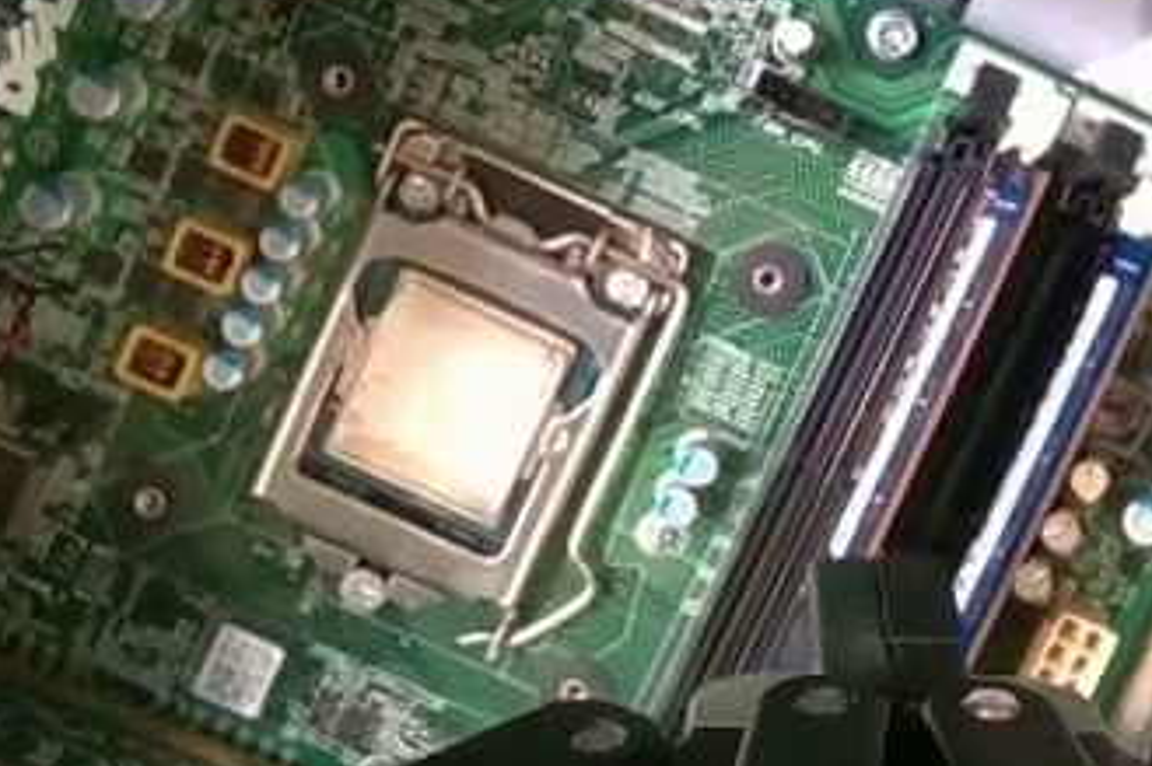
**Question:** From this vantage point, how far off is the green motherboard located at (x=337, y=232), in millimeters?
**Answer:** 216 millimeters from the camera.

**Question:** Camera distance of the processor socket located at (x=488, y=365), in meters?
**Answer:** The depth is 0.216 meters.

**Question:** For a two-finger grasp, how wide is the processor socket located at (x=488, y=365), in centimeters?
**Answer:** I'd say 4.9 centimeters.

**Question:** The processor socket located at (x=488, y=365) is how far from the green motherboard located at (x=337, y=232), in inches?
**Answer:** roughly 1.2 inches

